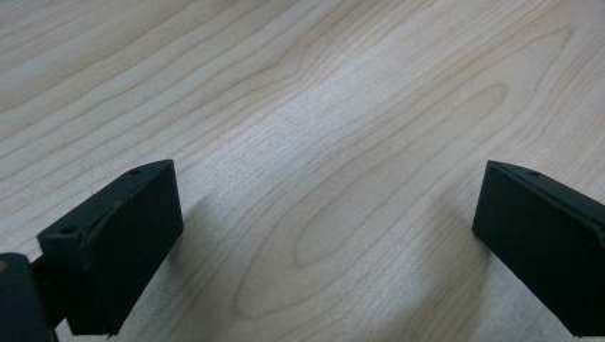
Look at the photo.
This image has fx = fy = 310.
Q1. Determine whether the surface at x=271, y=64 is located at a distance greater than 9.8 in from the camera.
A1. no

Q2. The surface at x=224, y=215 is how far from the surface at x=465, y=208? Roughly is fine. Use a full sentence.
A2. The straight-line distance between the surface at x=465, y=208 and the surface at x=224, y=215 is 4 in.

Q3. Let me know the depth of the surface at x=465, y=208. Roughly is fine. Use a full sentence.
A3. From where the picture was taken, the surface at x=465, y=208 is about 5 in away.

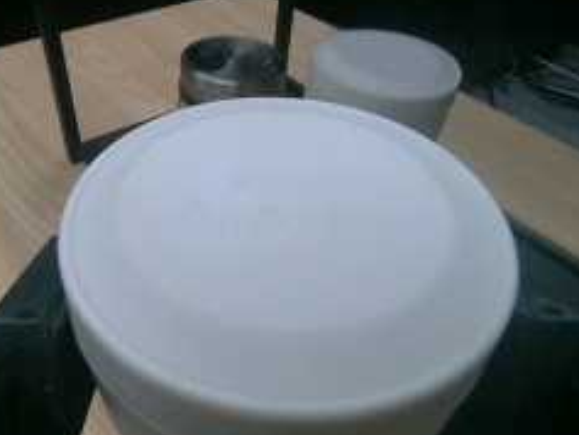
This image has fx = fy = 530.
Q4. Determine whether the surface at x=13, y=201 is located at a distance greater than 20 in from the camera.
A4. no

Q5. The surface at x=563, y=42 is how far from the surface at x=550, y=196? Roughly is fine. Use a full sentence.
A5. The straight-line distance between the surface at x=550, y=196 and the surface at x=563, y=42 is 68 in.

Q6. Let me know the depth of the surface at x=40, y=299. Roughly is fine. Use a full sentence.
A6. From where the picture was taken, the surface at x=40, y=299 is about 3 in away.

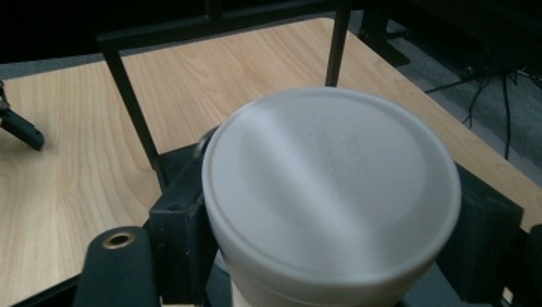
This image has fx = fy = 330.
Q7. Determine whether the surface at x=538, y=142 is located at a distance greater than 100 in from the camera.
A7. no

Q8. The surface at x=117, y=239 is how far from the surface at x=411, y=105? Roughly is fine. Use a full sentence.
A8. The straight-line distance between the surface at x=411, y=105 and the surface at x=117, y=239 is 16 in.

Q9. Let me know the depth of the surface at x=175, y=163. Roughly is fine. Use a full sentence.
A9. From where the picture was taken, the surface at x=175, y=163 is about 13 in away.

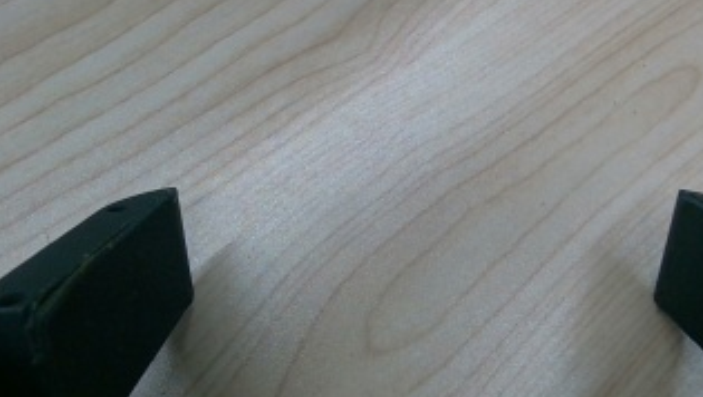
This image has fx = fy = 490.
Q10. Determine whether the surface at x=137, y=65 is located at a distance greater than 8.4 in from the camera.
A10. no

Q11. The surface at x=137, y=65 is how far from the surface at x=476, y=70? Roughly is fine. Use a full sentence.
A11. The straight-line distance between the surface at x=476, y=70 and the surface at x=137, y=65 is 5 in.

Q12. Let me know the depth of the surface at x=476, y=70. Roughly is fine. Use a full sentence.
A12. From where the picture was taken, the surface at x=476, y=70 is about 6 in away.

